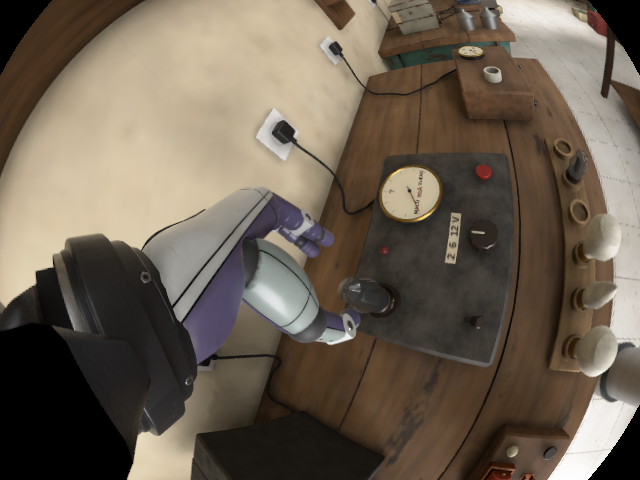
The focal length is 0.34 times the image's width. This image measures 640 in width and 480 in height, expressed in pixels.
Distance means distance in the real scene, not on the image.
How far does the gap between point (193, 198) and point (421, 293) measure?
1.160 feet

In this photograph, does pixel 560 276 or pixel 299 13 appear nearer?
pixel 560 276

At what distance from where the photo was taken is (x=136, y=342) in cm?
2.9

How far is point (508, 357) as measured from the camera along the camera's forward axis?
19.9 cm

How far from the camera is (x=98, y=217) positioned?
0.594ft

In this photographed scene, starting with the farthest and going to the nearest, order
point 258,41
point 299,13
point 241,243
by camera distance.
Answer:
point 299,13 → point 258,41 → point 241,243

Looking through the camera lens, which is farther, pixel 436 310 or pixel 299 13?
pixel 299 13

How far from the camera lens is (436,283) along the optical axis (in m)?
0.24

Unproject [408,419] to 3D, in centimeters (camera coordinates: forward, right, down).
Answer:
(24.6, 14.4, 29.1)

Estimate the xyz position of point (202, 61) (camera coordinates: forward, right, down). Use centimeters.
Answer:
(24.7, -20.5, -31.1)

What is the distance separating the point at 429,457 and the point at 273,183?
581mm

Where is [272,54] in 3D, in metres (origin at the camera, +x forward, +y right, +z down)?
(0.349, -0.105, -0.411)

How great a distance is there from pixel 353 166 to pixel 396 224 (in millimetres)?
278

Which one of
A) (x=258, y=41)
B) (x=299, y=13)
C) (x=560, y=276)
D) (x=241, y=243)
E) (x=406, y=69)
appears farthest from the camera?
(x=406, y=69)

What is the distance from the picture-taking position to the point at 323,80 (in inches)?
18.92

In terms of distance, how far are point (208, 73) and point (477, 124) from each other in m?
0.56

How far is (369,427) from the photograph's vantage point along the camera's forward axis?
0.894 feet

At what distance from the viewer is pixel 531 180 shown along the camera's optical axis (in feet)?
0.82

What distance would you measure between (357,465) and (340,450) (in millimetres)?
44

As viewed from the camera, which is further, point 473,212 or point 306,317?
point 473,212

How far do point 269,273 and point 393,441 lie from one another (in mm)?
390

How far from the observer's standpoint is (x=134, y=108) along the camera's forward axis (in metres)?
0.19

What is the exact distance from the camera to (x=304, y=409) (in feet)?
1.16
